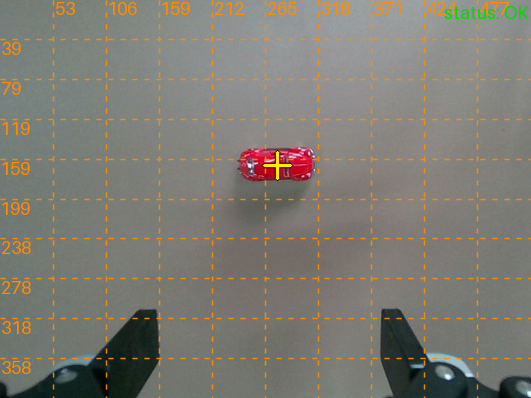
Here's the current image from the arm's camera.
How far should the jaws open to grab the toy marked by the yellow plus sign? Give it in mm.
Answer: 43 millimetres
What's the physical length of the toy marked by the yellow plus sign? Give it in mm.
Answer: 107 millimetres
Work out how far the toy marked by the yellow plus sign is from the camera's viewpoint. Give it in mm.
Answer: 532 millimetres
